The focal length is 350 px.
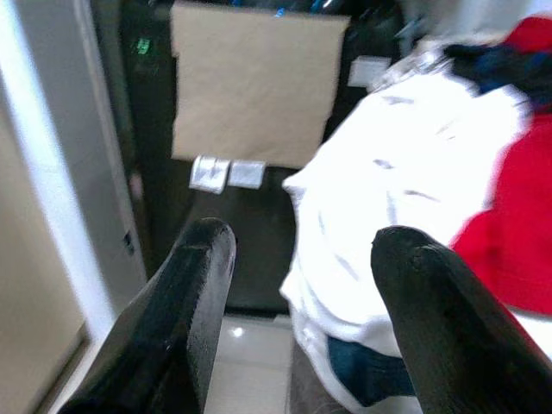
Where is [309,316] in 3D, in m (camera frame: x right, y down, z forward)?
(0.027, 0.092, 0.284)

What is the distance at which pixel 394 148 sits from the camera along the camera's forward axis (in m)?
0.303

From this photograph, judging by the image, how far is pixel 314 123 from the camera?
72.1 cm

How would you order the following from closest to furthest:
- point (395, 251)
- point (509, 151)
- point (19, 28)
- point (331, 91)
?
1. point (395, 251)
2. point (509, 151)
3. point (19, 28)
4. point (331, 91)

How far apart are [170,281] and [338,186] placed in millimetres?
260

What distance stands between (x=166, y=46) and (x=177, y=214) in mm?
401

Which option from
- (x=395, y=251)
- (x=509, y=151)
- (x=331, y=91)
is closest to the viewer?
(x=395, y=251)

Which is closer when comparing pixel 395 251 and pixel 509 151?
pixel 395 251

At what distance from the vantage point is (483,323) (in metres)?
0.062

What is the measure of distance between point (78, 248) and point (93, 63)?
1.322 ft

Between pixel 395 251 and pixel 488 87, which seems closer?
pixel 395 251

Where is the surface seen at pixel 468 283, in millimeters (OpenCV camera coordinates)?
(38, 16, 69)

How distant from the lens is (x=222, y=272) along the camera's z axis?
86 mm

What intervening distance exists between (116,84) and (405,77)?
593 millimetres

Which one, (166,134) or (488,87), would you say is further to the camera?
(166,134)

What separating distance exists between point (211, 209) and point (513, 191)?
705 mm

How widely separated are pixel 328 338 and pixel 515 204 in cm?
16.5

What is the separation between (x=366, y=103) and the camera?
0.368m

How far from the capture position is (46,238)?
0.742m

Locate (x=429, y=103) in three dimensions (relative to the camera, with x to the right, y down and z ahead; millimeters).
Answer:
(139, -91, 318)

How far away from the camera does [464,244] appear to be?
0.784ft

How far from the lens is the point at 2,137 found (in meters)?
0.597

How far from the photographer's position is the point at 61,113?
62.7cm
